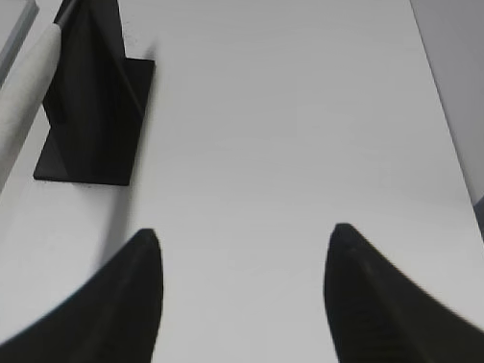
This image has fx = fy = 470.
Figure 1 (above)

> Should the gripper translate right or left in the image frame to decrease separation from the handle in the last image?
left
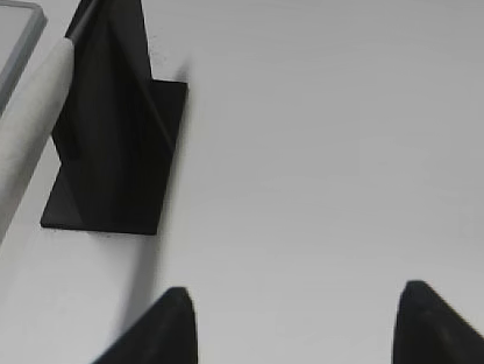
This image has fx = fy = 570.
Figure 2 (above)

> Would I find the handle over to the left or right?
left
